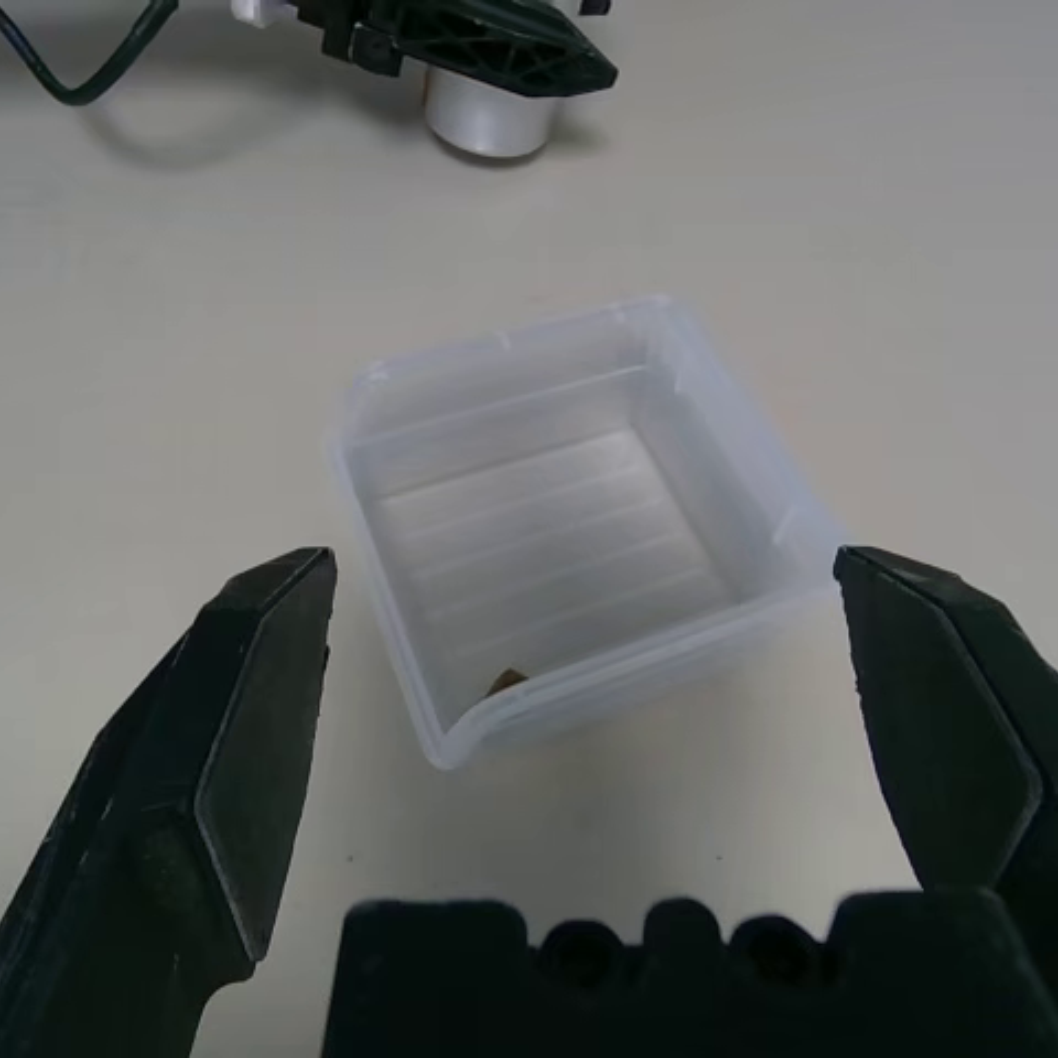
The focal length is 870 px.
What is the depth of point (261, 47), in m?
0.354
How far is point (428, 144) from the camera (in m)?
0.339
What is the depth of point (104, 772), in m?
0.080
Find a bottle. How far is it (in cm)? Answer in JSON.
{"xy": [488, 115], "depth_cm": 32.1}
